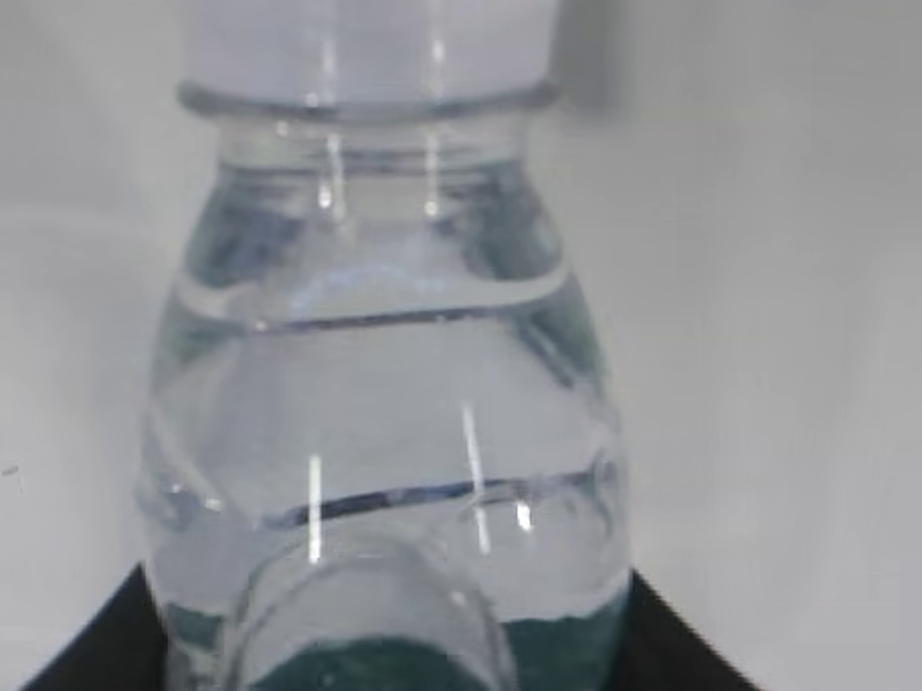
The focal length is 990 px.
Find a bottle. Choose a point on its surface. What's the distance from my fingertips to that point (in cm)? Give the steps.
Where the fingertips would meet: pixel (378, 566), depth ~ 12.1 cm
Bottle: pixel (383, 376), depth ~ 20.6 cm
Forward = object depth - fingertip depth = 20.6 - 12.1 = 8.5 cm
Right of the fingertips ~ 0.0 cm
Down from the fingertips ~ -2.2 cm
Total distance = sqrt(forward**2 + right**2 + down**2) = sqrt(8.5**2 + 0.0**2 + (-2.2)**2) = 8.8 cm
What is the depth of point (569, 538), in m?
0.209
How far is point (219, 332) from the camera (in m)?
0.204
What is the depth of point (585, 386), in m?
0.203
